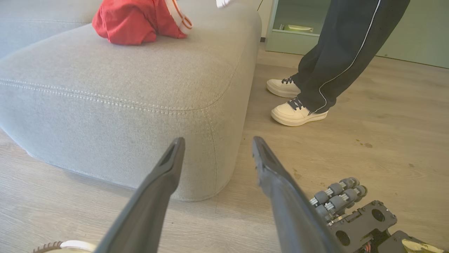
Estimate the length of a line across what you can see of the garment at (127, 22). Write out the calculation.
Physical size ≈ 19.5 cm
Edge pixels: (92, 22), (191, 22)
Apparent size = 191 - 92 = 99 px
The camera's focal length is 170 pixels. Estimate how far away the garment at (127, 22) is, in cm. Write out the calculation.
Depth = focal length * physical size / apparent size = 170 * 19.5 / 99 = 33.5 cm
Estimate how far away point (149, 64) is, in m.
0.31
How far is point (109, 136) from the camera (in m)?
0.29
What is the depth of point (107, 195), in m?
0.49
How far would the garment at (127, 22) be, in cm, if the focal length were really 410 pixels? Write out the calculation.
Depth = focal length * physical size / apparent size = 410 * 19.5 / 99 = 80.8 cm
